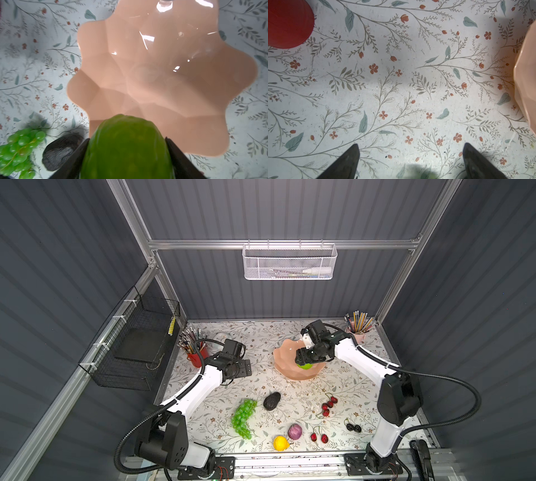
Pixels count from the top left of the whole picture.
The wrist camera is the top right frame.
(1) Compute the x-y correction (end-effector frame, no approach) needed to point the gripper at the red pencil cup @ (280, 16). (in cm) Number only. Use signs: + is right and down.
Solution: (-16.6, -9.7)
(2) What's the forward offset of the red pencil cup @ (280, 16) from the fingertips along the tool axis (cm)? Number only.
Solution: 10.7
